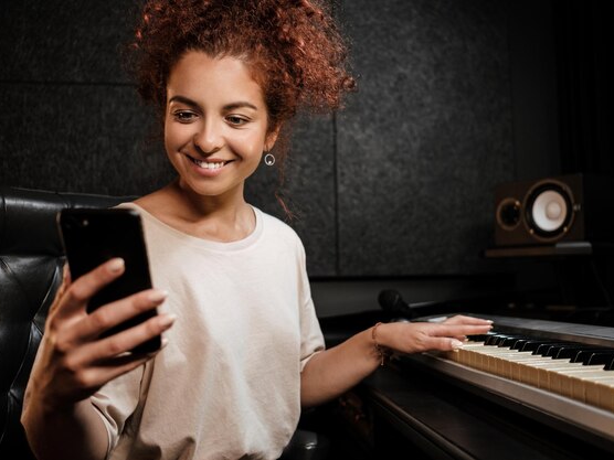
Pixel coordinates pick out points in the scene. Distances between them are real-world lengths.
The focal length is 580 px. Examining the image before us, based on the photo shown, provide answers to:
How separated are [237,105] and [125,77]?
122 cm

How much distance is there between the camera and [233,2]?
3.56ft

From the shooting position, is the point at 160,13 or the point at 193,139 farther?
the point at 160,13

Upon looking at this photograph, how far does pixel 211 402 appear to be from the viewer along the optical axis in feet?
3.20

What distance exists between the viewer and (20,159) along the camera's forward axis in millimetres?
1902

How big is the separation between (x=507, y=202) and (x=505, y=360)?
126 cm

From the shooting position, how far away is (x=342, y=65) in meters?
1.57

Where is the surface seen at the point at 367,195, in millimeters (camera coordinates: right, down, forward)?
(233, -133, 2245)

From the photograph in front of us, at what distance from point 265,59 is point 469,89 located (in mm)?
1510

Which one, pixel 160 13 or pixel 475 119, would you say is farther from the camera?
pixel 475 119

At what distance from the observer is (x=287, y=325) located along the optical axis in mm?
1115

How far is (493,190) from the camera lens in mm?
2240

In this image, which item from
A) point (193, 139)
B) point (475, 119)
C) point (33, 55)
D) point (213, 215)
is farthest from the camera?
point (475, 119)

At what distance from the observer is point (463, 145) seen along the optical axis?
2312mm

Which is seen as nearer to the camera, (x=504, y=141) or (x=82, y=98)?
(x=82, y=98)

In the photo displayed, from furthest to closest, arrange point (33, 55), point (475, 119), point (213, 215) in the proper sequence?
point (475, 119), point (33, 55), point (213, 215)

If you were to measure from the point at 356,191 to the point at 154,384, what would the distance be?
1.43m

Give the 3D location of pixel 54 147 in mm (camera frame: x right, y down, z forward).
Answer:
(-830, -273, 1931)

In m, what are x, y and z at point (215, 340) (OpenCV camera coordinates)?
(-0.15, 0.19, 0.98)

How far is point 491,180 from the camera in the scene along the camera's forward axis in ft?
7.62

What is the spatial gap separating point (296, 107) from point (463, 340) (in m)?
0.55

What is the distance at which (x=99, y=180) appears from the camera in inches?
77.0

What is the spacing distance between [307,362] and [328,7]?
0.82 meters
